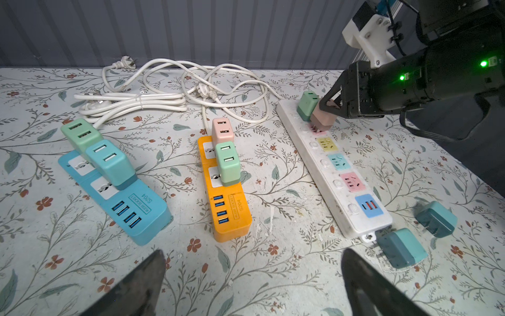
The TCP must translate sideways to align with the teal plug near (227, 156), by 3.0 cm left.
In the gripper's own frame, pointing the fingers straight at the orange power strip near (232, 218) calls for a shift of 2.4 cm left and 7.9 cm down.
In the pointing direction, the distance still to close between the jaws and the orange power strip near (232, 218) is 10.9 cm.
